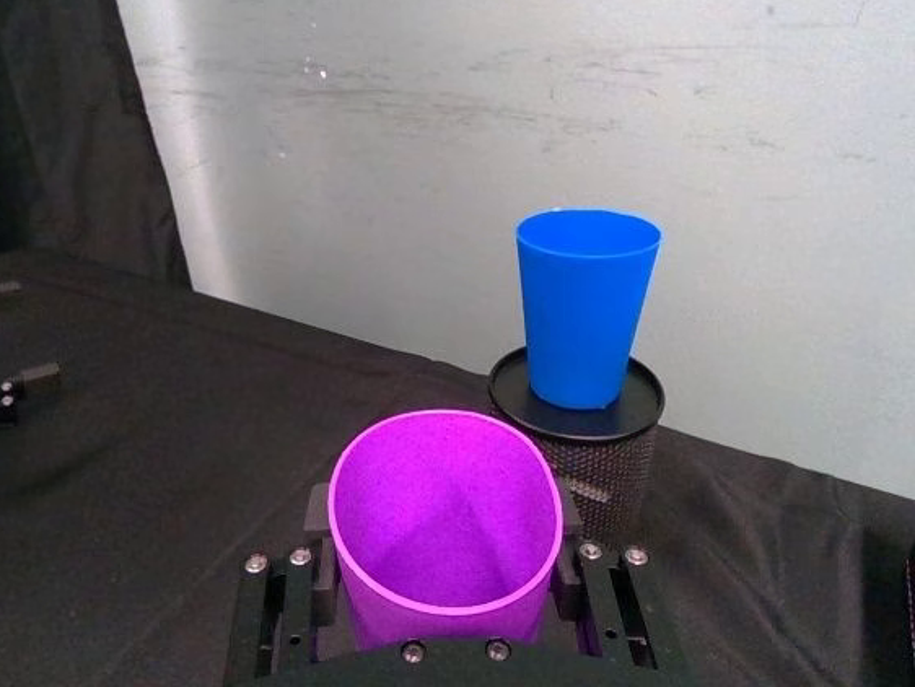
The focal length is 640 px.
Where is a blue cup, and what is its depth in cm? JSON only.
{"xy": [586, 259], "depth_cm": 26.1}
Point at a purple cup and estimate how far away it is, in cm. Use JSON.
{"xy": [446, 516], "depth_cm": 16.9}
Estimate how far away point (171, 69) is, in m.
0.958
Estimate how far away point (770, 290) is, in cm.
64.2
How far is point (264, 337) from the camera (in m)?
0.571
